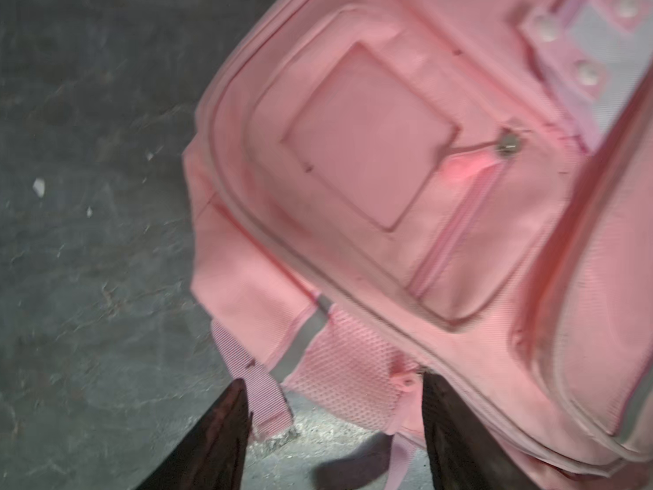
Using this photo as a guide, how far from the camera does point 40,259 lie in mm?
210

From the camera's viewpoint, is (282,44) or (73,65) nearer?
(282,44)

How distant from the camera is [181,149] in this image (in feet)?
0.73

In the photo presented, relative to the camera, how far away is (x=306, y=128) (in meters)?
0.16

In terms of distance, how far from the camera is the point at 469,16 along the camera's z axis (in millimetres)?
161

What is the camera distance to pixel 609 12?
0.17 m

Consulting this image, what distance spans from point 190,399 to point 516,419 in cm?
21.8

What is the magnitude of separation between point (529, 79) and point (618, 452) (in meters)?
0.23

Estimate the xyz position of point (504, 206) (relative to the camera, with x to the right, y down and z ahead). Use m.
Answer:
(0.102, -0.021, 0.165)

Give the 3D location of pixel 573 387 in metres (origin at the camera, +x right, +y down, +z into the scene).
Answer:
(0.151, 0.081, 0.177)

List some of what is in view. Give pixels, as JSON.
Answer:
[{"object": "mesh side pocket", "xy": [350, 367]}]

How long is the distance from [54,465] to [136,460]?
1.95 inches

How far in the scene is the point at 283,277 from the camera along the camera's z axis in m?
0.17

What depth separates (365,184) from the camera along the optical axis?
162 millimetres

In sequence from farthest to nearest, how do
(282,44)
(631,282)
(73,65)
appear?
(73,65) > (631,282) > (282,44)

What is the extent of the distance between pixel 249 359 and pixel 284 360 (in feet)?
0.21

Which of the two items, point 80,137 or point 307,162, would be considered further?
point 80,137

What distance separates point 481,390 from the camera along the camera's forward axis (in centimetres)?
17.4
